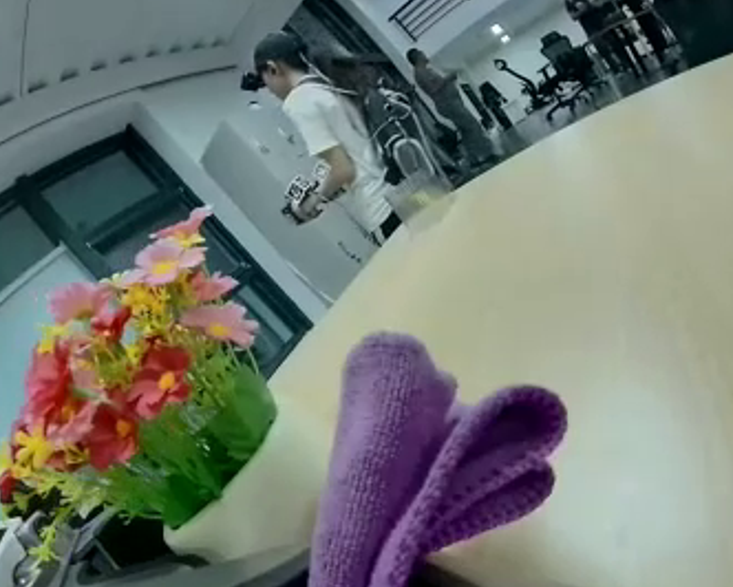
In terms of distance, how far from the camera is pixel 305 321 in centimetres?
290.3

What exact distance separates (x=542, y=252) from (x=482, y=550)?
30.5 centimetres

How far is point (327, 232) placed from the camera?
232.1 centimetres

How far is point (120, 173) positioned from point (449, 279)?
121.95 inches

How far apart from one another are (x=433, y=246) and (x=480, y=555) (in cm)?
55.9

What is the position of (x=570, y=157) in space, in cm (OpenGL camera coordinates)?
(34.8, 25.1, -53.7)

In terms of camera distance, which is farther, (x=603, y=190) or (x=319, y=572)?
(x=603, y=190)

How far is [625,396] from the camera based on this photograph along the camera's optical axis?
147 mm

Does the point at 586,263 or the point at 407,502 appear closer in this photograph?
the point at 407,502

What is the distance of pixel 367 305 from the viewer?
60.5 cm

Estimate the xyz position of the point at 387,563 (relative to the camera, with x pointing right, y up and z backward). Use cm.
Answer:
(0.5, -5.8, -5.7)

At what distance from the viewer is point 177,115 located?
8.086 ft

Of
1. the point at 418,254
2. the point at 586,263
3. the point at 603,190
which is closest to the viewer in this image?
the point at 586,263

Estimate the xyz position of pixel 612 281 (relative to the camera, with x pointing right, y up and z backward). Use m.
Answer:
(0.188, 0.018, -0.229)

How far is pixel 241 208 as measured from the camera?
2.49m

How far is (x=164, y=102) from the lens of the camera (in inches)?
95.67

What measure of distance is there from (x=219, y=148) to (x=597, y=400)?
103.63 inches

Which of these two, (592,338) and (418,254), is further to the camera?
(418,254)

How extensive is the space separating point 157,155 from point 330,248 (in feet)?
5.52

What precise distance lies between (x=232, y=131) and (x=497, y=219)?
218.6 centimetres

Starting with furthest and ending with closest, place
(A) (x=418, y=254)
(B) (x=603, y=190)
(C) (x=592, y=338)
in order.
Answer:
(A) (x=418, y=254) > (B) (x=603, y=190) > (C) (x=592, y=338)

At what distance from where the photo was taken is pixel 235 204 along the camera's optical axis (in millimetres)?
2486

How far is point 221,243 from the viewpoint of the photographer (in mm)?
2680
